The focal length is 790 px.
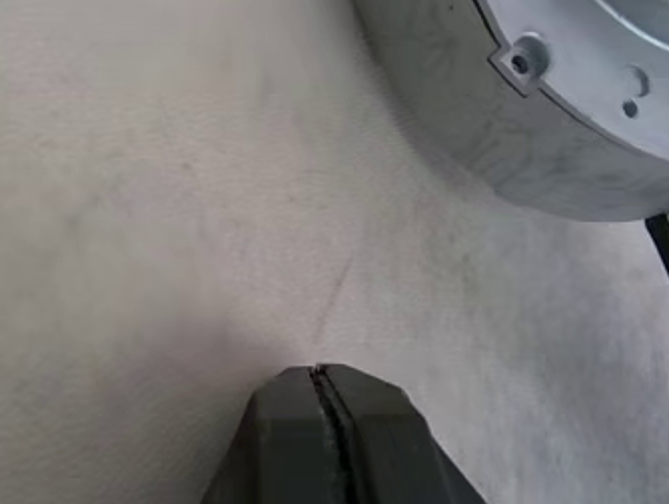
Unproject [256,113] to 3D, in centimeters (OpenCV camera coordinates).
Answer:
(-1.2, -2.0, 11.7)

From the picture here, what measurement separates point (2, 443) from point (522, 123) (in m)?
0.09

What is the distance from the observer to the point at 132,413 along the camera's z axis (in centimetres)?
8.9

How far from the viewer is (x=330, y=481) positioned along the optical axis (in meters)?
0.07

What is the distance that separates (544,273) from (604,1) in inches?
2.00

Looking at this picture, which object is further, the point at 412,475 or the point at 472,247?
the point at 472,247

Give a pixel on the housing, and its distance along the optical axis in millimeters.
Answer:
[584,77], 121 millimeters

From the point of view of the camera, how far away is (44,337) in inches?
3.36

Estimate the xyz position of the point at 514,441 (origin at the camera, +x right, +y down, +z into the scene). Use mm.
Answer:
(30, 32, 135)

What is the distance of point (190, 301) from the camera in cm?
10.0

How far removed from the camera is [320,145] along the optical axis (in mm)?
124

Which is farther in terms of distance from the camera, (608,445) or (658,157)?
(608,445)

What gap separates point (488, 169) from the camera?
13.8 centimetres

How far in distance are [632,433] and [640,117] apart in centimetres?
6.8

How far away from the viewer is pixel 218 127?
0.11m

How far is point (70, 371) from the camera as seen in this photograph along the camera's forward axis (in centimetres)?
8.6

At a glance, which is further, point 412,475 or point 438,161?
point 438,161
